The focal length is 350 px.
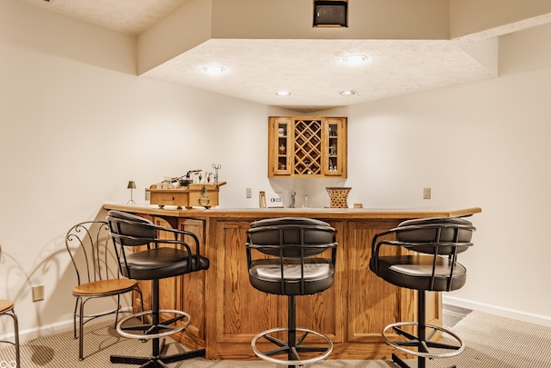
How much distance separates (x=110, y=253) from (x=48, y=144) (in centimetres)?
112

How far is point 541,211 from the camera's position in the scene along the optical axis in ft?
10.4

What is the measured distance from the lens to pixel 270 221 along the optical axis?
183cm

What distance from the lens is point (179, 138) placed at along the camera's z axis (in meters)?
3.90

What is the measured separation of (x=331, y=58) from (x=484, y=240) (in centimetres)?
237

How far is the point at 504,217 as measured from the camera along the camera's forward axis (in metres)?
3.39

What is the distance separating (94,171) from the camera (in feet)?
10.6

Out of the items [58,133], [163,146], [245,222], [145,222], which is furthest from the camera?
[163,146]

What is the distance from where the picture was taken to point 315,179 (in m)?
5.28

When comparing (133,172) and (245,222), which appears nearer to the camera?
(245,222)

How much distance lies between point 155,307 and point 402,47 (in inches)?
101

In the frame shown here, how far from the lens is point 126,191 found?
347cm

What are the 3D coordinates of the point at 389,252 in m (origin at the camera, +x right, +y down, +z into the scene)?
(0.82, 0.49, 2.53)

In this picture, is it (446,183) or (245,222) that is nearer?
(245,222)

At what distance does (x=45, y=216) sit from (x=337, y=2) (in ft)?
9.41

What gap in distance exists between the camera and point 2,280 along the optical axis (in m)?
2.75

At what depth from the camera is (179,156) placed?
3.90m

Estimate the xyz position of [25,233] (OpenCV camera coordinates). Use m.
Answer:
(-2.00, 0.39, 2.86)

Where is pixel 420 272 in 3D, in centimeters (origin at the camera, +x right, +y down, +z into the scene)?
(80, 49, 194)

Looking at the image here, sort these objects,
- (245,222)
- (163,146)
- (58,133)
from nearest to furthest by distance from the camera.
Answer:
(245,222)
(58,133)
(163,146)

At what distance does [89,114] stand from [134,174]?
0.67 metres

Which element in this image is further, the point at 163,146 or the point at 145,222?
the point at 163,146

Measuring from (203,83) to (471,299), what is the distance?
142 inches
